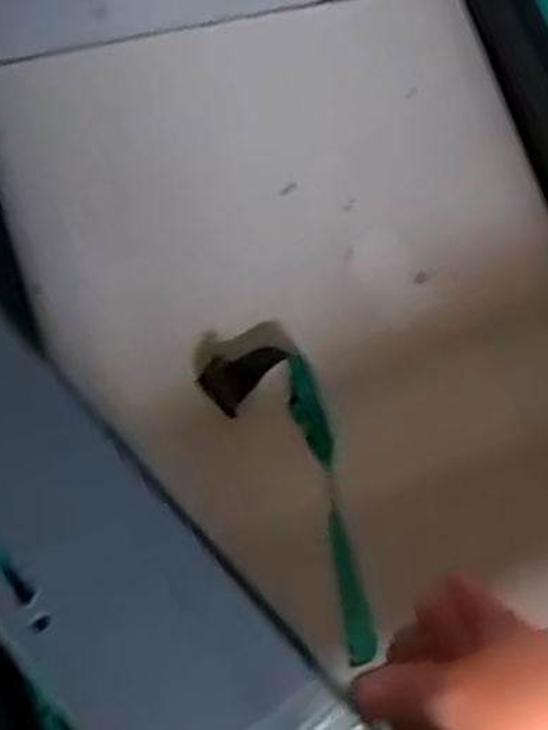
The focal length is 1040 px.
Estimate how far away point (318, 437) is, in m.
0.841
